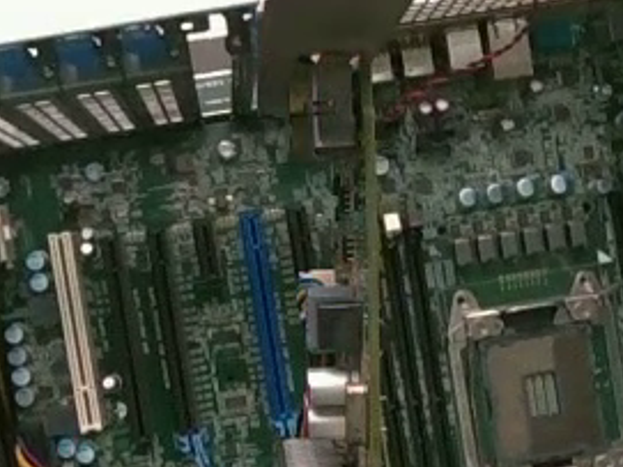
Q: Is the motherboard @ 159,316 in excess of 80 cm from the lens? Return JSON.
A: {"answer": false}
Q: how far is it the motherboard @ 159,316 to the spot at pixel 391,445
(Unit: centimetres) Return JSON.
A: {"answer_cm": 11.7}
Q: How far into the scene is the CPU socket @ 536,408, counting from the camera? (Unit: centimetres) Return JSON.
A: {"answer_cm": 40.3}
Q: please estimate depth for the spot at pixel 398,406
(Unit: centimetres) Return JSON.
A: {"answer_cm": 39.9}
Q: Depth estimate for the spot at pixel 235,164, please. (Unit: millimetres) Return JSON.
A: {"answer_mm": 399}
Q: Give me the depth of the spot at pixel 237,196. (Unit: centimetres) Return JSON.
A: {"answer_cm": 39.9}
